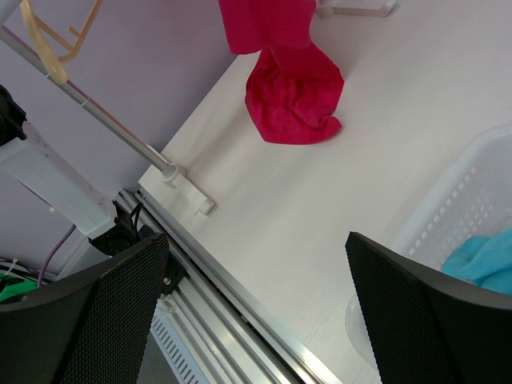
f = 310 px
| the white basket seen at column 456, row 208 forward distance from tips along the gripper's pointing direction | 11.2 cm. |
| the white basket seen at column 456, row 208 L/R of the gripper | Right. |
